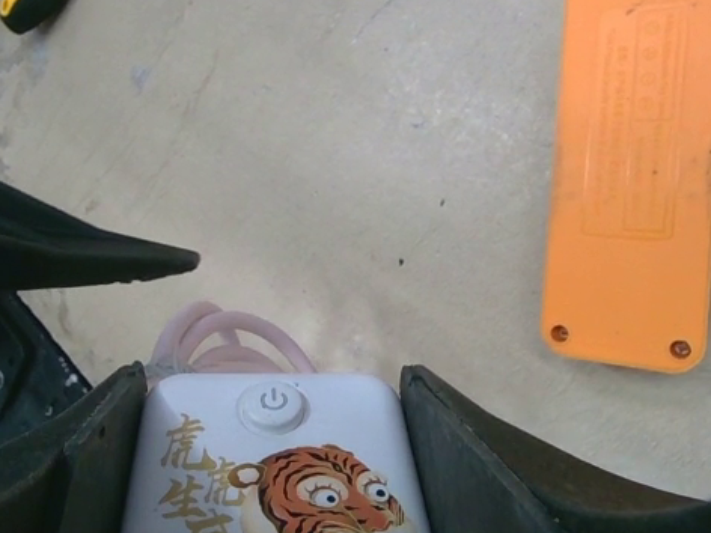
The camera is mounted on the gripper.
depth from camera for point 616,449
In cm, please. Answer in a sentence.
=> The distance from the camera to point 616,449 comes out to 25.4 centimeters.
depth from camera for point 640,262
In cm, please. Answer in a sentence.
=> The distance from the camera to point 640,262 comes out to 22.1 centimeters.
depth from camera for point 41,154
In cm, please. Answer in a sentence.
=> The distance from the camera to point 41,154 comes out to 42.6 centimeters.
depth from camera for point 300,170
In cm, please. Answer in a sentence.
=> The distance from the camera to point 300,170 comes out to 32.2 centimeters.
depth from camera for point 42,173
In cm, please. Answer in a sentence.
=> The distance from the camera to point 42,173 comes out to 42.4 centimeters.
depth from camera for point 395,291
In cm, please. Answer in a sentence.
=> The distance from the camera to point 395,291 comes out to 29.8 centimeters.
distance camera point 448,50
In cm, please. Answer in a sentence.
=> Along the camera's viewing axis, point 448,50 is 28.6 centimeters out.
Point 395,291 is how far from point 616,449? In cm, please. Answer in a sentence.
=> From point 616,449 to point 395,291 it is 10.6 centimeters.
